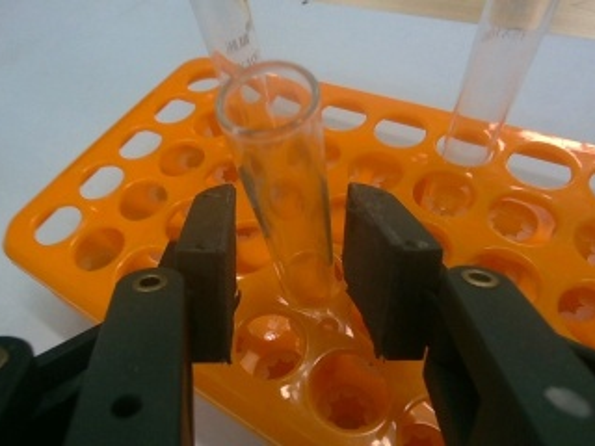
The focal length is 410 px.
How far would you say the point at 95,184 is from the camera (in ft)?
0.522

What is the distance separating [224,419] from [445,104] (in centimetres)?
19.3

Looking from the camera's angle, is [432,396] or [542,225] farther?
[542,225]

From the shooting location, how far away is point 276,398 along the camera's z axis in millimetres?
97

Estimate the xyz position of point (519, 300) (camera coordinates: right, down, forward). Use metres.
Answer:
(0.035, 0.012, 0.067)

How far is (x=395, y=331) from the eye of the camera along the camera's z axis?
0.255 ft

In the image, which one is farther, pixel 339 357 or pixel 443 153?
pixel 443 153

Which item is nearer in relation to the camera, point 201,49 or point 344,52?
point 344,52

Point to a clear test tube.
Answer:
(283, 186)

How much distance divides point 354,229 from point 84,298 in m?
0.085

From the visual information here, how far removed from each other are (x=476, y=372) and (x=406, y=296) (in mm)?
19

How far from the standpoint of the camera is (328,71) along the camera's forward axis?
0.847 feet

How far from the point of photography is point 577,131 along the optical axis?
20.9 cm

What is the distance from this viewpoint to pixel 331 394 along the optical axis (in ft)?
0.323

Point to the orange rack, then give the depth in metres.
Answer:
(101,231), 0.133 metres

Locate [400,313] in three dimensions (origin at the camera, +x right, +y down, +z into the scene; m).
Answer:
(0.019, 0.017, 0.076)

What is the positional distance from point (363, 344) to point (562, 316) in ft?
0.166

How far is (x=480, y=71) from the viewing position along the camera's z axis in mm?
114

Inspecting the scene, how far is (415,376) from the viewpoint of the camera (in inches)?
3.85
